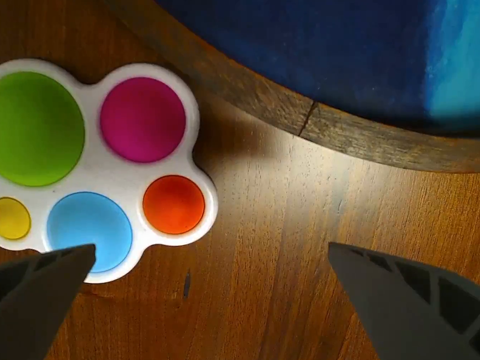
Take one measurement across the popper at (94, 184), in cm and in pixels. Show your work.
Physical span ≈ 11.1 cm
Edges: (79, 81), (109, 281)
Apparent span = √((109 - 79)² + (281 - 81)²) = 202 px
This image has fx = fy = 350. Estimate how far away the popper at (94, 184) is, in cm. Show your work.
Depth = focal length · physical span / apparent span = 350 · 11.1 / 202 = 19.2 cm
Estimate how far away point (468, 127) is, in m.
0.168
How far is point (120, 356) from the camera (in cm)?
21.1
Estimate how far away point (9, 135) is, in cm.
17.5
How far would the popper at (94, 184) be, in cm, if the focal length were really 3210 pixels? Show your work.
Depth = focal length · physical span / apparent span = 3210 · 11.1 / 202 = 176.4 cm
